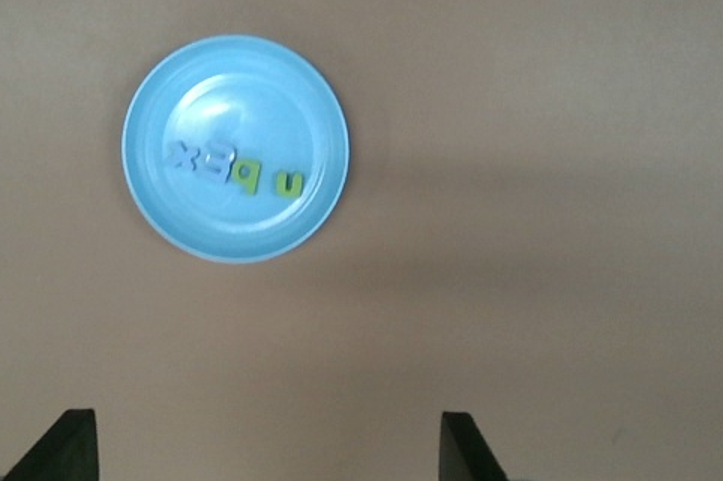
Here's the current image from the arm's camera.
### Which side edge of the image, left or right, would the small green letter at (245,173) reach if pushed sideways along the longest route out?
right

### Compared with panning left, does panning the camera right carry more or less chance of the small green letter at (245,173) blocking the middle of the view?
less

